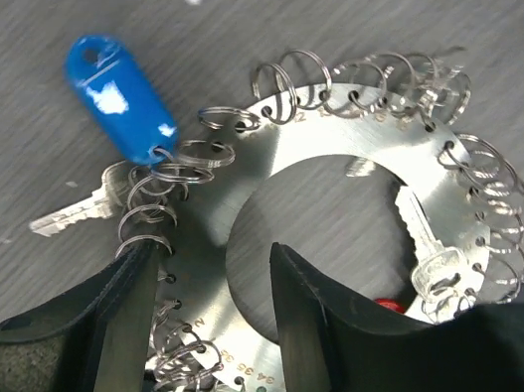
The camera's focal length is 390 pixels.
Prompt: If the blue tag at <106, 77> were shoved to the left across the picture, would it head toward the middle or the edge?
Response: the edge

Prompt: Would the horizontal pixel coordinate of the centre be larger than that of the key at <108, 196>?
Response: yes

